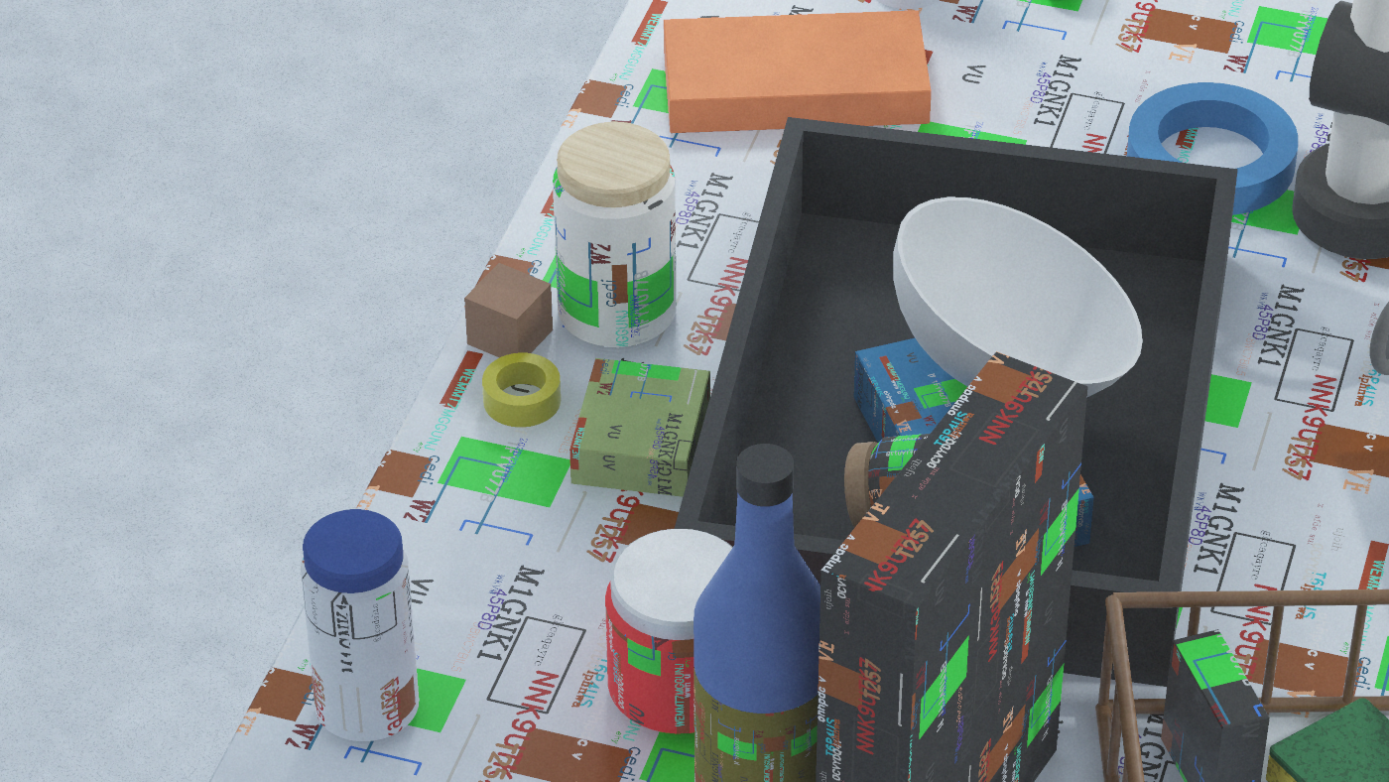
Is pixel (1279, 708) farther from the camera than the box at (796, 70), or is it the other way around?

the box at (796, 70)

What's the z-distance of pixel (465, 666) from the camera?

~2.34 m

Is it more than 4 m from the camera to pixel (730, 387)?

no

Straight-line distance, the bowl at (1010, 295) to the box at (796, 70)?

~0.30 m

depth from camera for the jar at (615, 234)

~2.48 m

